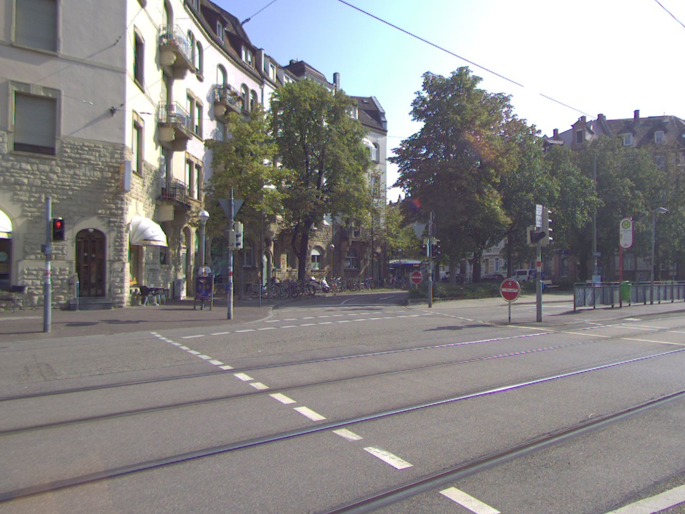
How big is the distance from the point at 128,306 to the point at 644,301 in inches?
794

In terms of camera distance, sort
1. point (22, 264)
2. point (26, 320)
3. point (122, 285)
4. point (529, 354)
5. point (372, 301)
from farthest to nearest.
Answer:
point (372, 301) > point (122, 285) > point (22, 264) > point (26, 320) > point (529, 354)

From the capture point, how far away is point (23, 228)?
647 inches

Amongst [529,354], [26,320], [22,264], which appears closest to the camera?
[529,354]

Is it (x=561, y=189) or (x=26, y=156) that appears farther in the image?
(x=561, y=189)

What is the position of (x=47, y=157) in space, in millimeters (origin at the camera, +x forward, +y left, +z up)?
(16826, 10169, 3305)

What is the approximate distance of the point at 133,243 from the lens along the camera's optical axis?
2046cm

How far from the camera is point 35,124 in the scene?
16819mm

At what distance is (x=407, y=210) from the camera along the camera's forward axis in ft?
100

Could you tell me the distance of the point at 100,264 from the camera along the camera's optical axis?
58.8 ft

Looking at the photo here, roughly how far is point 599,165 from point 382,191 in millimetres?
20371

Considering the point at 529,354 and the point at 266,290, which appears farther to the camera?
the point at 266,290

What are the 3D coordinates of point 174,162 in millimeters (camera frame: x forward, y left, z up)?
(24894, 8579, 4634)

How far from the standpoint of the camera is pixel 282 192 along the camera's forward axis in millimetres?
25922

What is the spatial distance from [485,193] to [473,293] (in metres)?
5.41

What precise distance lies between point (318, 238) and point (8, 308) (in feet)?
97.9

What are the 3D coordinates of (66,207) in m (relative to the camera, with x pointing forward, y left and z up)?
(17.17, 9.73, 1.66)

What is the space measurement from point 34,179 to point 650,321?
20.0m

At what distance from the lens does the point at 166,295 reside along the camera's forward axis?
23720mm

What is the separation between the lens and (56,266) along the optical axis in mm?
16901

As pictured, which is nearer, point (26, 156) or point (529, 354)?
point (529, 354)

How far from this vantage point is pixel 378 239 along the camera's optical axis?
5029 cm

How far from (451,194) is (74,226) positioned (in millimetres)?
19201
